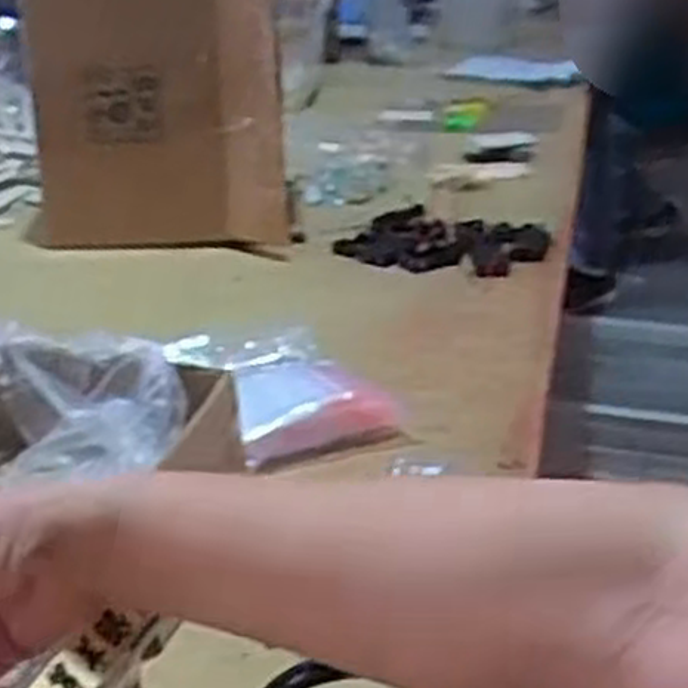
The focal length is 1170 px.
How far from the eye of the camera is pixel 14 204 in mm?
1369

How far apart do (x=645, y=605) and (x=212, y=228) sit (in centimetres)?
88.2

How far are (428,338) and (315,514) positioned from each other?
56.7 cm

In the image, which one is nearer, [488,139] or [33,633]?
[33,633]

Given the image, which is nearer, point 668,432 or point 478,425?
point 478,425

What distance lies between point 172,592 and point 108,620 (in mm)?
49

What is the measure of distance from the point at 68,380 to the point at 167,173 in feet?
1.650

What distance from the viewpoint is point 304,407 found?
2.492 feet

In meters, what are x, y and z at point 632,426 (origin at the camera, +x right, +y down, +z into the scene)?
(0.469, 0.136, 1.928)

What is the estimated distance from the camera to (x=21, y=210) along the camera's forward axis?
135.1 cm

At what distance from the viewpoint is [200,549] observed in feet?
1.468

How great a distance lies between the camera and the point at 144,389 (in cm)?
70.3

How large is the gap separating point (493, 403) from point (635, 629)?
0.464 m

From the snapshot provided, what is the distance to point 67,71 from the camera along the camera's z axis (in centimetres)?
113.5

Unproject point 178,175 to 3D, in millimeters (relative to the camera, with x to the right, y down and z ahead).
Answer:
(-168, -171, 1185)

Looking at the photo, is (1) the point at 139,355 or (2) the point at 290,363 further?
(2) the point at 290,363

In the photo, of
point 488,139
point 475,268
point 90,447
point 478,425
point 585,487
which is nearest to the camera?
point 585,487

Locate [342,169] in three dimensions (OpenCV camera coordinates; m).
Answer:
(-0.002, -0.220, 1.483)

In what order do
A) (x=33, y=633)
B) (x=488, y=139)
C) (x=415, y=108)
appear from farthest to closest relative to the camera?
(x=415, y=108) → (x=488, y=139) → (x=33, y=633)

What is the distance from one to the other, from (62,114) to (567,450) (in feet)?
3.475

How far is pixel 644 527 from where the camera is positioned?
0.395 m

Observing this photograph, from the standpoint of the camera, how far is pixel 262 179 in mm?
1189

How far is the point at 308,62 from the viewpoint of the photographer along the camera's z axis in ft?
7.555
